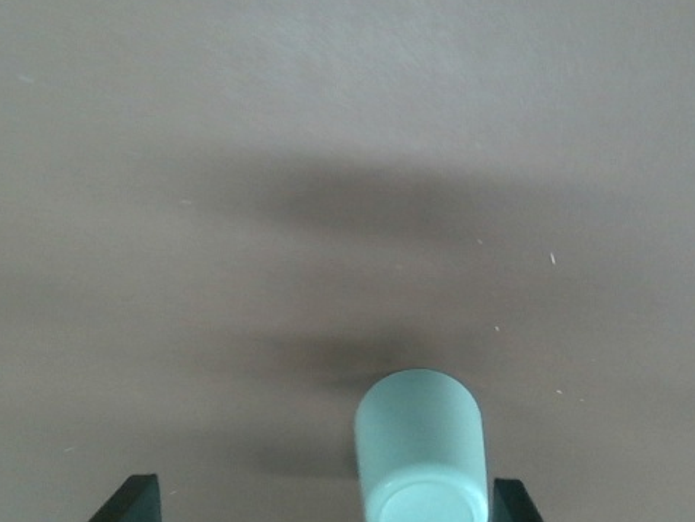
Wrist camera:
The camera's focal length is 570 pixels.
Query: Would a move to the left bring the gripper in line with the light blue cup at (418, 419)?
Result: no
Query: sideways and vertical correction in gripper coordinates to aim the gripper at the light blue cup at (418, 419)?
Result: 1.5 inches right / 0.8 inches down
